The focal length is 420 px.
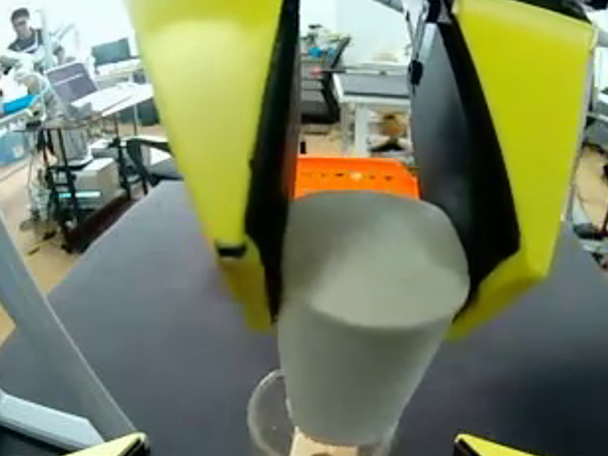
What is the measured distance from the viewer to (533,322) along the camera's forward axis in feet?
1.242

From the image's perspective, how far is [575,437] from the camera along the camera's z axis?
25.2 cm

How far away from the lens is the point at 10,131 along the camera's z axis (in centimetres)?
375.8

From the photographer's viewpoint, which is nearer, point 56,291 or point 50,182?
point 56,291

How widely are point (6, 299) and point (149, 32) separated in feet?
0.591

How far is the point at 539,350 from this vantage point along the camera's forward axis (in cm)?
34.3

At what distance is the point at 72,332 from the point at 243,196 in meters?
0.393

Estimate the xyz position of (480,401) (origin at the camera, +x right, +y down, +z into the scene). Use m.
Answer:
(0.144, 0.136, 0.296)

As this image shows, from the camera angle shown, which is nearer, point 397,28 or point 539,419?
point 539,419

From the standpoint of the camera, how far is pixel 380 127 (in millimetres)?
3787

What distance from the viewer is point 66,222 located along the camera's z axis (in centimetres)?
221.1

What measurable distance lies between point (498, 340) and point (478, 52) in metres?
0.353

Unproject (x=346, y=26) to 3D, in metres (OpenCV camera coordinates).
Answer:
(0.503, -2.423, 4.592)

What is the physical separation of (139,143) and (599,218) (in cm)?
291.9

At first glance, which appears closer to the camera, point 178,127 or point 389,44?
point 178,127

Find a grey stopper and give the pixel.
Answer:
(368, 318)

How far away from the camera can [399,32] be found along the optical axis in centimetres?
457.0

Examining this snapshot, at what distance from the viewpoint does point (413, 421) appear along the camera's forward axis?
28.4cm
